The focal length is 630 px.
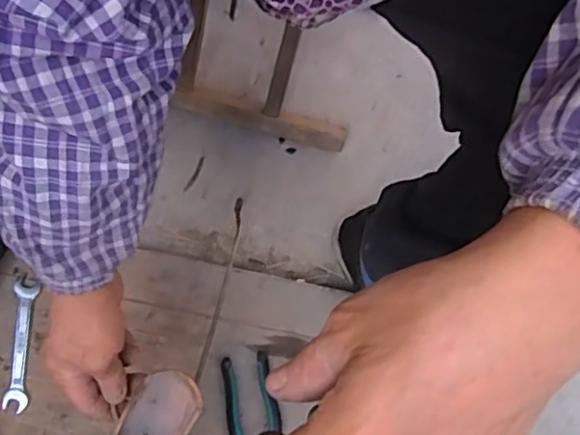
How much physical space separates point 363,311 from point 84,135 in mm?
190

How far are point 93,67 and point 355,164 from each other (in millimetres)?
511

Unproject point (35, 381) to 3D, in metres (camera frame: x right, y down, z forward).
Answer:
(-0.276, 0.177, 0.642)

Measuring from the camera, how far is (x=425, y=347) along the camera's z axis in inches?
8.63

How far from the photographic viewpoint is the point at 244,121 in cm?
81.7

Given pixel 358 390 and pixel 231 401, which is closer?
pixel 358 390

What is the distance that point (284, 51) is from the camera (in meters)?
0.754

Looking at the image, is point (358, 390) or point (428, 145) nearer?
point (358, 390)

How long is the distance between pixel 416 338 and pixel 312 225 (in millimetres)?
555

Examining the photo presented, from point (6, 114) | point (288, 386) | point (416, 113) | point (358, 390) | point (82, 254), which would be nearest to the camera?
point (358, 390)

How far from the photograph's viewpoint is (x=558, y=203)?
212 millimetres

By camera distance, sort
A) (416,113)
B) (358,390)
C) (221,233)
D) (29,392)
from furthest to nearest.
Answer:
(416,113)
(221,233)
(29,392)
(358,390)

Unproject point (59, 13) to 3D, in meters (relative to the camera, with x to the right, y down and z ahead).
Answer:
(-0.102, -0.090, 0.277)

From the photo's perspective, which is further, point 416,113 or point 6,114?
point 416,113

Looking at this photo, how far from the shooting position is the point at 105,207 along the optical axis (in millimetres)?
396

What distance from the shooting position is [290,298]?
0.716 metres

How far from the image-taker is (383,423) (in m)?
0.222

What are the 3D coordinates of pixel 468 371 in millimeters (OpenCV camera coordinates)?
(60, 53, 216)

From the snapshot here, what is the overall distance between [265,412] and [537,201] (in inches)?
19.81

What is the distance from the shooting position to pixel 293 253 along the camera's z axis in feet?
2.486

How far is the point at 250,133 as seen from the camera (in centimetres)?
81.2

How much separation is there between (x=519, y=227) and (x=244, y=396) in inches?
19.60

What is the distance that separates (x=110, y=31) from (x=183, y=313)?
44.0cm
